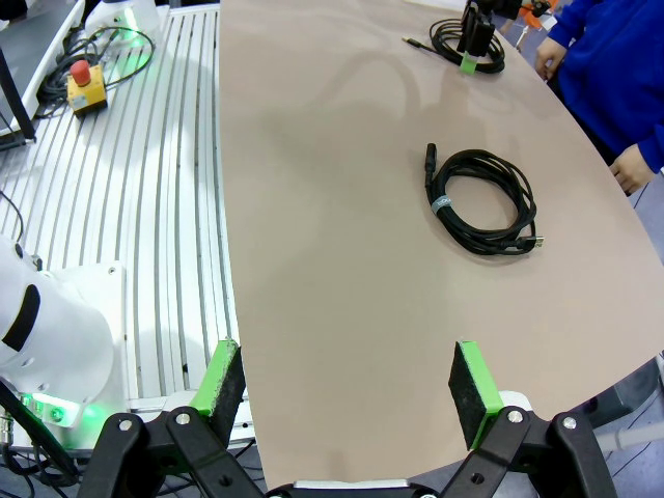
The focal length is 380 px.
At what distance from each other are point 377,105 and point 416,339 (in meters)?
0.307

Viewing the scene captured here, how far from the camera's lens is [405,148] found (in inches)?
16.75

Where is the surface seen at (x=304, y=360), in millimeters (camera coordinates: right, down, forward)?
(-23, 81, 293)

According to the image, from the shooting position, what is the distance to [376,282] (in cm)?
33.6

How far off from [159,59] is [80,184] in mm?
373

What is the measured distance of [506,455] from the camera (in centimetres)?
7.6

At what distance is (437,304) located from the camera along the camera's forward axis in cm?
33.4

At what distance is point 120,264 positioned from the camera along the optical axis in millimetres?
445

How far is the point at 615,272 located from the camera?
39.0 centimetres

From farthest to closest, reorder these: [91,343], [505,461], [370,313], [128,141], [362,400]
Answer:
[128,141] → [91,343] → [370,313] → [362,400] → [505,461]

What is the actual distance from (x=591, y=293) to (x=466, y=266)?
17.5cm

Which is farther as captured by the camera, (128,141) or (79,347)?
(128,141)

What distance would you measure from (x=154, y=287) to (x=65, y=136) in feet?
1.328

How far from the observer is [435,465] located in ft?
0.868

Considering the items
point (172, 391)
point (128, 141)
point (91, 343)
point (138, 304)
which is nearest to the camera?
point (91, 343)

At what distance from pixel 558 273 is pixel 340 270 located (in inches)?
9.87

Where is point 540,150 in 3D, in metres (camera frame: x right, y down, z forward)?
(0.302, -0.158, 0.476)

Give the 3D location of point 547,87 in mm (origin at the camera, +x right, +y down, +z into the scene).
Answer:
(410, -329, 585)

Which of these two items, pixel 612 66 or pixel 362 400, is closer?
pixel 362 400

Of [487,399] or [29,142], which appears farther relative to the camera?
[29,142]

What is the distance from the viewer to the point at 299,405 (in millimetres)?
276

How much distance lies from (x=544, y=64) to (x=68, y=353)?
3.759 feet

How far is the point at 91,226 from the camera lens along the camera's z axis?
0.481 metres
